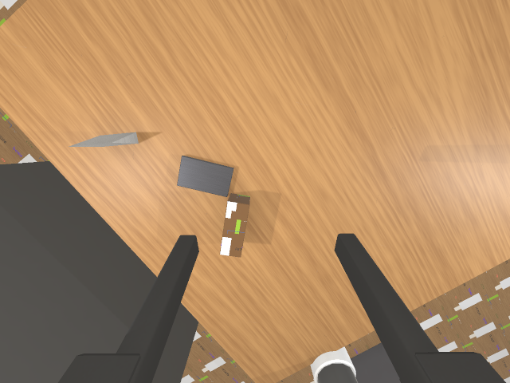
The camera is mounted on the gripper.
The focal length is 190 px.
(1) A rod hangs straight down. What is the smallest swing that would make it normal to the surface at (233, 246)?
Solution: 0°
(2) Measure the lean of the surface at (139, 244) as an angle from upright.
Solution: 90°
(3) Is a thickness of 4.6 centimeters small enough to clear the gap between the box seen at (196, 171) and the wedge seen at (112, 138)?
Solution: yes
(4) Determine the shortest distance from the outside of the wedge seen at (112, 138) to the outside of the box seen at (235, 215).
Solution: 17.1 centimeters
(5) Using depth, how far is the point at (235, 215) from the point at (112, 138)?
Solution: 21.2 centimeters
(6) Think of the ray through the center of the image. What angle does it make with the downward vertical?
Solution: 13°
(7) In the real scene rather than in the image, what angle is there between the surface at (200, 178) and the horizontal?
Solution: 0°
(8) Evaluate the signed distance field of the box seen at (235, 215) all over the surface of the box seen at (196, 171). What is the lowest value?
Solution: 0.4 centimeters
